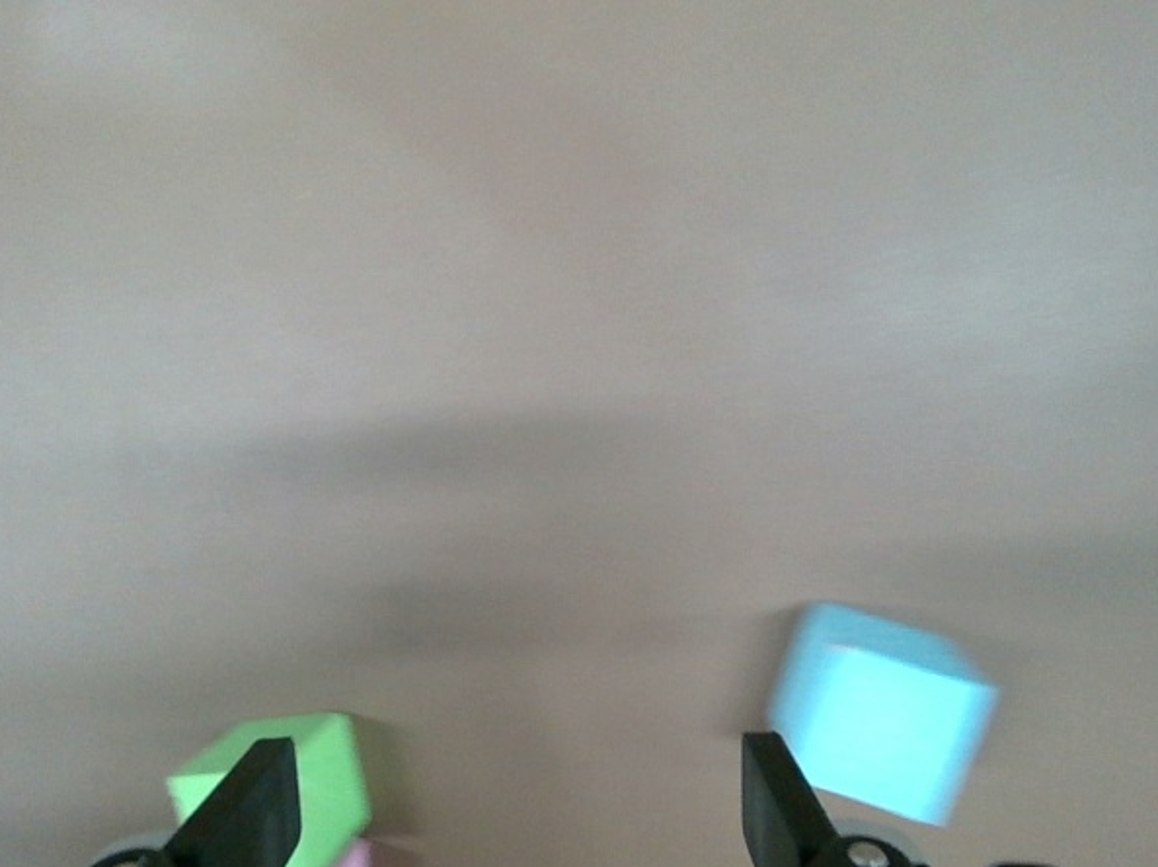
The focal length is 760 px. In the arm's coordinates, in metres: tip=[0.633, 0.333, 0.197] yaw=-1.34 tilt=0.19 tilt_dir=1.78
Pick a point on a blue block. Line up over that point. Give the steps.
Blue block: pixel (882, 710)
Where the gripper would land: (627, 547)
Gap right in the picture: about 0.106 m
Gap up in the picture: about -0.050 m
Picture right, in the arm's axes = (cos(yaw), sin(yaw)) = (cos(-1.34), sin(-1.34)) = (0.229, -0.973)
Picture up, in the arm's axes = (-sin(yaw), cos(yaw)) = (0.973, 0.229)
Move = gap right * picture right + gap up * picture up = 0.106 * (0.229, -0.973) + (-0.050) * (0.973, 0.229) = (-0.024, -0.115) m
New position = tip + move = (0.633, 0.333) + (-0.024, -0.115) = (0.609, 0.218) m
Length of the move = sqrt((-0.024)^2 + (-0.115)^2) = 0.117 m
Lined up to begin with (within 0.02 m)? 0.117 >= 0.02, so no
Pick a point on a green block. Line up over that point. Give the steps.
Green block: pixel (336, 809)
Where the gripper would land: (627, 547)
Gap right in the picture: about -0.146 m
Gap up in the picture: about -0.134 m
Picture right, in the arm's axes = (cos(yaw), sin(yaw)) = (cos(-1.34), sin(-1.34)) = (0.229, -0.973)
Picture up, in the arm's axes = (-sin(yaw), cos(yaw)) = (0.973, 0.229)
Move = gap right * picture right + gap up * picture up = -0.146 * (0.229, -0.973) + (-0.134) * (0.973, 0.229) = (-0.164, 0.111) m
New position = tip + move = (0.633, 0.333) + (-0.164, 0.111) = (0.469, 0.444) m
Length of the move = sqrt((-0.164)^2 + 0.111^2) = 0.198 m
Lined up to begin with (within 0.02 m)? 0.198 >= 0.02, so no
